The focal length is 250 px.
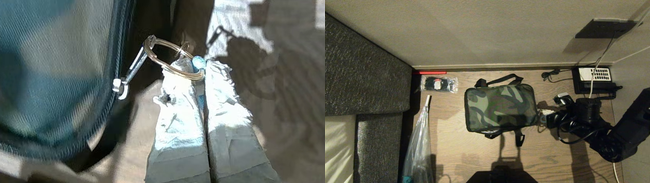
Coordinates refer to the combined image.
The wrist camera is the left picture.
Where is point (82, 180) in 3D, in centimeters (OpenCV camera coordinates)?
(-12.3, 13.7, 39.7)

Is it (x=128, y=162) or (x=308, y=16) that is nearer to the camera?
(x=308, y=16)

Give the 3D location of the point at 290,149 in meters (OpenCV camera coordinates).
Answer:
(0.158, 0.072, 0.302)

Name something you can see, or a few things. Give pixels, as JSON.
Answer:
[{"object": "metal ring", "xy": [175, 59]}]

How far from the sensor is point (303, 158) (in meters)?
0.301

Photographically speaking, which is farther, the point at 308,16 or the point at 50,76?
the point at 308,16

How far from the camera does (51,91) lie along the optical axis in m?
0.148

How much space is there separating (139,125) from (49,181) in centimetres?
19.3

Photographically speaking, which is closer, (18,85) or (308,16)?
(18,85)

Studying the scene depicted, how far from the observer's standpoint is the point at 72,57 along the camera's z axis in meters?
0.140

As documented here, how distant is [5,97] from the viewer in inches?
6.25

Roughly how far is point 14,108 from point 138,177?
249 millimetres

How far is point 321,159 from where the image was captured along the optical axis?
29.6 cm

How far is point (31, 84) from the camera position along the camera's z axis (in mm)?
151

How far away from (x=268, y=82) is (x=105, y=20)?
21.8cm

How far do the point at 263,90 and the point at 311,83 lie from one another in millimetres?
53

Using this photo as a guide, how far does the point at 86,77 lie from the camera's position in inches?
5.60

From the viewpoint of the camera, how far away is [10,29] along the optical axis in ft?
0.480
